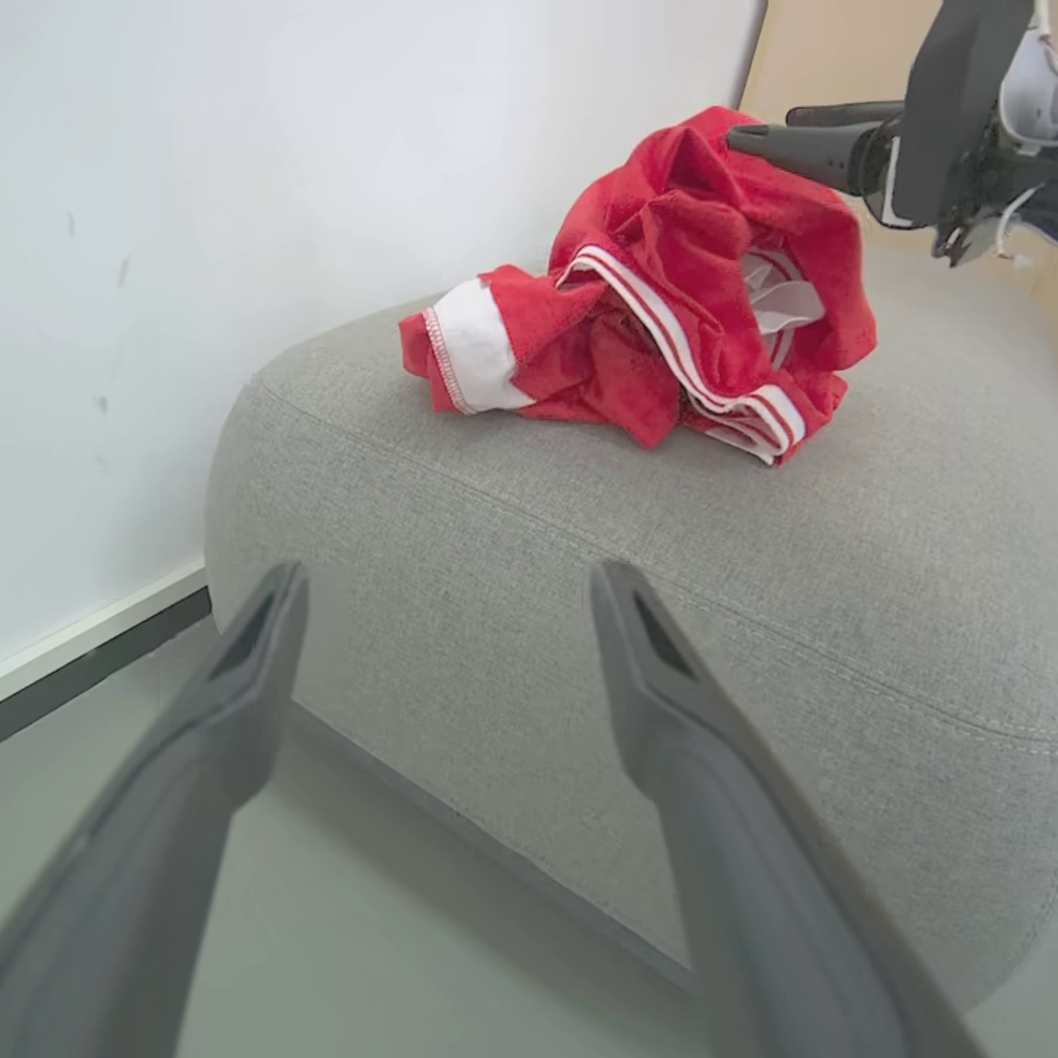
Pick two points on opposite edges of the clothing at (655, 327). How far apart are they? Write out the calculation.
Real size ≈ 16.2 cm
Edges: (570, 213), (747, 450)
Apparent size = √((747 - 570)² + (450 - 213)²) = 296 px
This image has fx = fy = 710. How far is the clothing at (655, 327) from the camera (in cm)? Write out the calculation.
Distance = focal length · real size / apparent size = 710 · 16.2 / 296 = 38.9 cm
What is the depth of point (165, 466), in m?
0.61
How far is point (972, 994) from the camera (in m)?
0.32
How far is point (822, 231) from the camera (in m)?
0.36
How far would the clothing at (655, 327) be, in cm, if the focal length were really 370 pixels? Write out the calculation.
Distance = focal length · real size / apparent size = 370 · 16.2 / 296 = 20.2 cm
